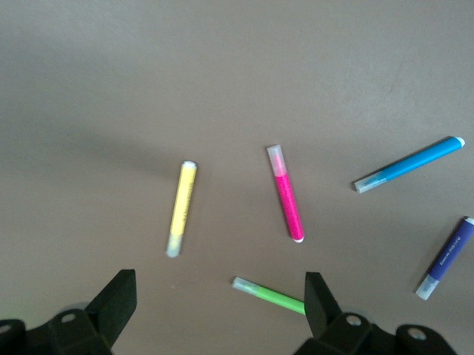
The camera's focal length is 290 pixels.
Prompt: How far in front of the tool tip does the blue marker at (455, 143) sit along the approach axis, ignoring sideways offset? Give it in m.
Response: 0.187 metres in the pointing direction.

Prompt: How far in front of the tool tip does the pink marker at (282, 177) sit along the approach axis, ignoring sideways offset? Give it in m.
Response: 0.190 metres in the pointing direction.

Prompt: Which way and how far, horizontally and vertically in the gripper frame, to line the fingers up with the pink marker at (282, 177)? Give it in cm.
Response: It's 6.3 centimetres right and 4.9 centimetres up.

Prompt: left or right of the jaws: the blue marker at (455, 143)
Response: It's right for the blue marker at (455, 143).

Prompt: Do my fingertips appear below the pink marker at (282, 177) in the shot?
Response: Yes.

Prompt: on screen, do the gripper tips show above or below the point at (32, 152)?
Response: In the picture, the gripper tips are below the point at (32, 152).

